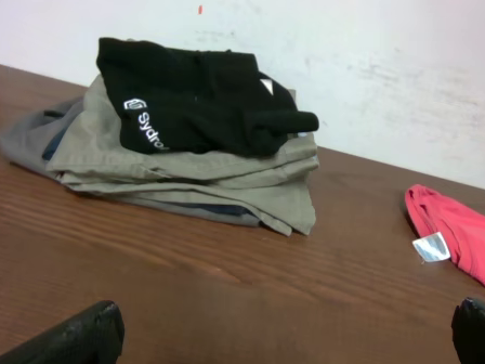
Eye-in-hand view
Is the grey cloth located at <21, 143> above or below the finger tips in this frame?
above
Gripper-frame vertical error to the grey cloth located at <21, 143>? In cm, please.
4.3 cm down
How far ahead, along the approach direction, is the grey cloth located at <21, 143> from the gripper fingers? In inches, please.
11.2 in
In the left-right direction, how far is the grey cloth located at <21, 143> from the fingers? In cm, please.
28.6 cm to the left
